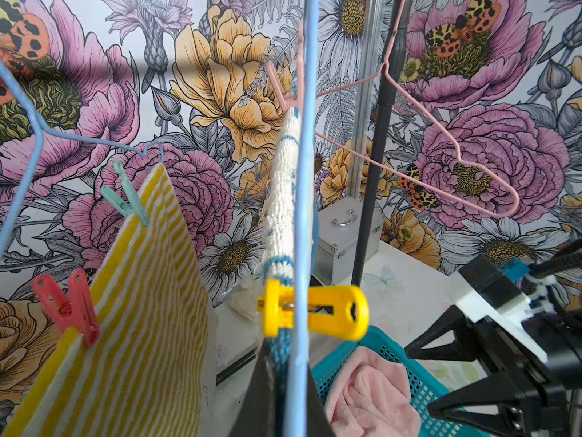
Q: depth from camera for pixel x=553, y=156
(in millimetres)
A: 576 millimetres
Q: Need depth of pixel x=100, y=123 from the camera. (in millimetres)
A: 409 millimetres
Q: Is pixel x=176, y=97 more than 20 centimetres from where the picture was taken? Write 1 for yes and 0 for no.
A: 1
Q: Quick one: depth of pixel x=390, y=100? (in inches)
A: 14.7 inches
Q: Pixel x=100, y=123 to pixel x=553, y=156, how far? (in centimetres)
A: 94.6 centimetres
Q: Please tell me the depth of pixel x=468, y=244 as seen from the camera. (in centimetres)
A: 79.2 centimetres
